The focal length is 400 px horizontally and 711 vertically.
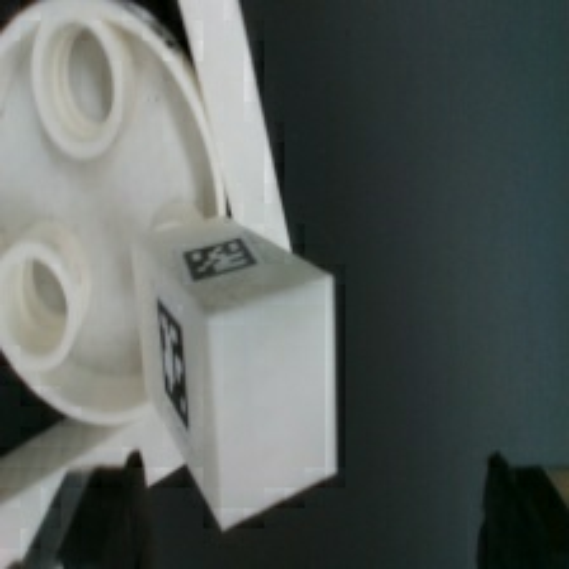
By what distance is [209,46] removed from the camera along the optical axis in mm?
151

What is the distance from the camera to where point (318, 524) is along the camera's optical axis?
0.243 m

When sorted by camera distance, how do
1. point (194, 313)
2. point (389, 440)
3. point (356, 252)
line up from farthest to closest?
point (389, 440) → point (356, 252) → point (194, 313)

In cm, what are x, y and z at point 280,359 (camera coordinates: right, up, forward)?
(-0.2, -1.2, 10.7)

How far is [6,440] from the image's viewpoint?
20.5 centimetres

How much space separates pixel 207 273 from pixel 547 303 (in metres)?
0.206

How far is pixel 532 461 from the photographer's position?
0.253 metres

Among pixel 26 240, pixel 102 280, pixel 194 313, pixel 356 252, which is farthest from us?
pixel 356 252

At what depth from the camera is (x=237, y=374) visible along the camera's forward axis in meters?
0.103

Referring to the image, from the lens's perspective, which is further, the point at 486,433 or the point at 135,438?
the point at 486,433

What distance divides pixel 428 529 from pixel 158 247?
0.200 metres

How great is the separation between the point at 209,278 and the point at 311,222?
9.5cm

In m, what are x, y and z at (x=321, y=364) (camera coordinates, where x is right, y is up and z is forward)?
(0.009, -0.013, 0.112)

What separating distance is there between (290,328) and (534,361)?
0.646 feet

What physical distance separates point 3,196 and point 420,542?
250mm

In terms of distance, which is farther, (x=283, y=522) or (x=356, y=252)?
(x=283, y=522)

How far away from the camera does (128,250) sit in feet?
0.608

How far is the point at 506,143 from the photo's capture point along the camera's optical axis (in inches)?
8.21

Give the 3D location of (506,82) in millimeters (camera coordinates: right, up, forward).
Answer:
(109, 56, 202)

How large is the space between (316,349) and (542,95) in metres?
0.167

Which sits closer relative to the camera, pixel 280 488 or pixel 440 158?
pixel 280 488

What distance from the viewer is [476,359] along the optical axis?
233 millimetres

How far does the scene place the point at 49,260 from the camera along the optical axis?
16.3cm
